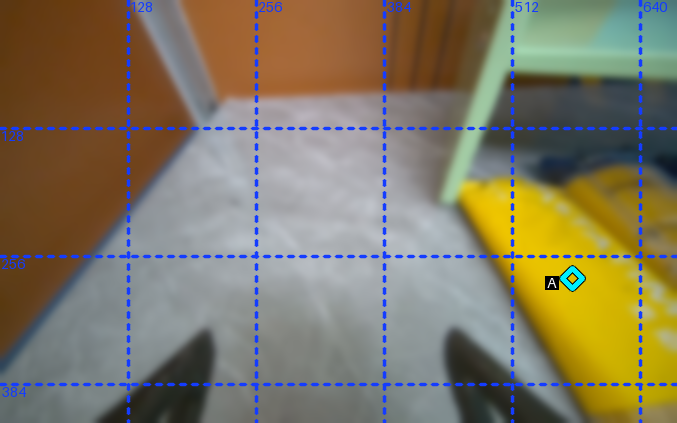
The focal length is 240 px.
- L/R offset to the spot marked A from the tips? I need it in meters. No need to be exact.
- right 0.15 m
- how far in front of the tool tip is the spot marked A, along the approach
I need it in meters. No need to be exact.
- 0.05 m
